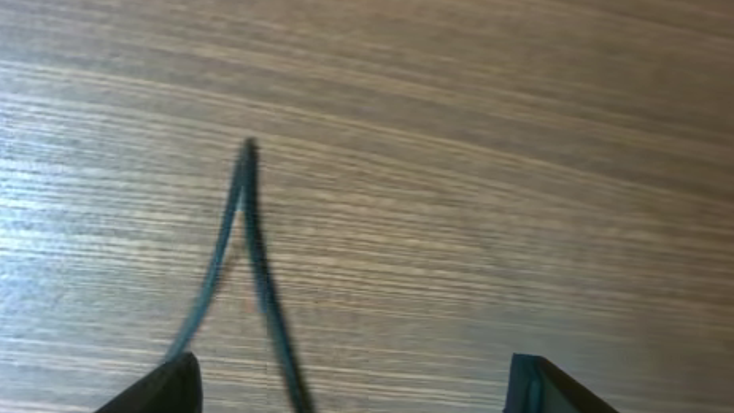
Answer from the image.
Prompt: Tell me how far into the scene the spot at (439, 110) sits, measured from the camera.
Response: 22 cm

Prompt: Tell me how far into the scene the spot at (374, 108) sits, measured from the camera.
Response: 22 cm

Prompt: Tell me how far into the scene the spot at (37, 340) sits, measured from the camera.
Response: 20 cm

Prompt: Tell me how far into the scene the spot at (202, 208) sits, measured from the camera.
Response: 21 cm

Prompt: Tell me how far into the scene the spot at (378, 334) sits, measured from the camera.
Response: 21 cm

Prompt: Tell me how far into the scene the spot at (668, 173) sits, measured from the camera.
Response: 23 cm

